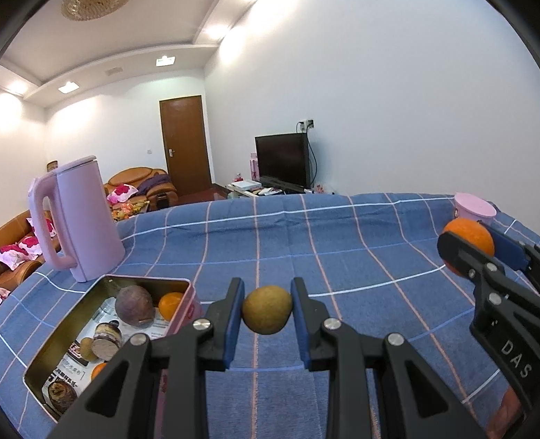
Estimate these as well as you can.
**Question:** How long would a straight line from the spot at (296, 290) to the spot at (254, 116) be? Use m. Roughly is fine.
**Answer:** 2.6 m

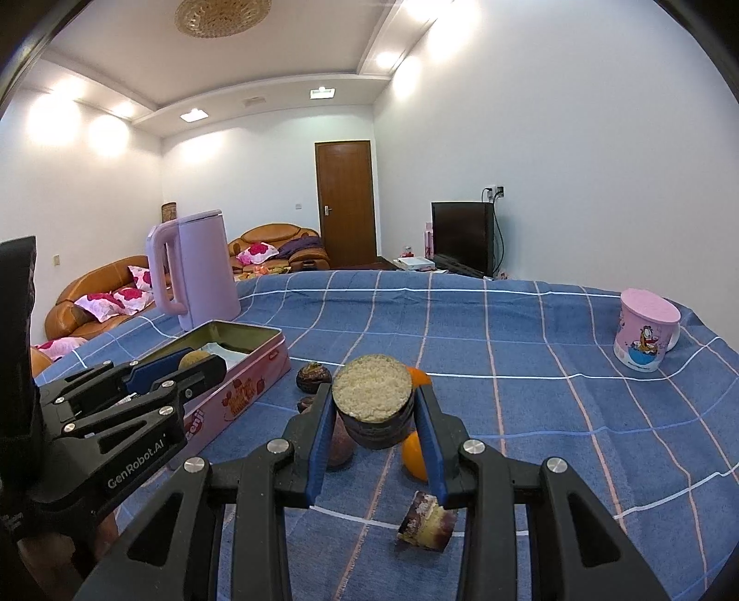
**Question:** How long would a straight line from the spot at (336, 449) to the spot at (193, 346) be? Use m. Roughly is fine.
**Answer:** 0.3 m

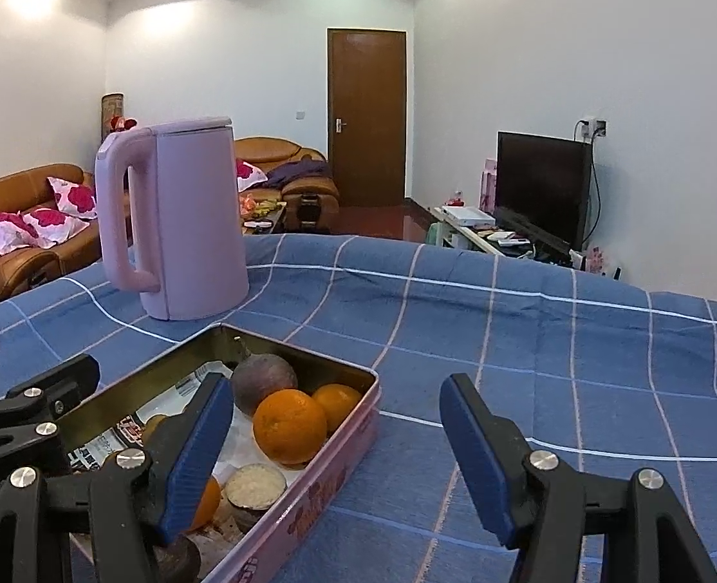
**Question:** How long would a straight line from the spot at (138, 464) to the spot at (337, 422) be? Use m. Roughly is fine.
**Answer:** 0.2 m

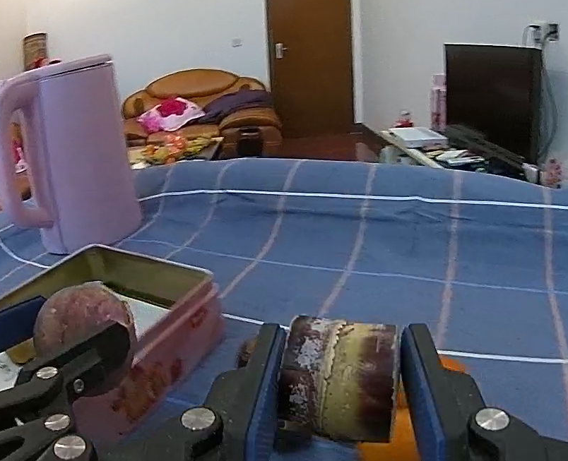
**Question:** How long would a straight line from the spot at (480, 106) to the spot at (421, 81) be? Use m. Roughly is fine.
**Answer:** 1.1 m

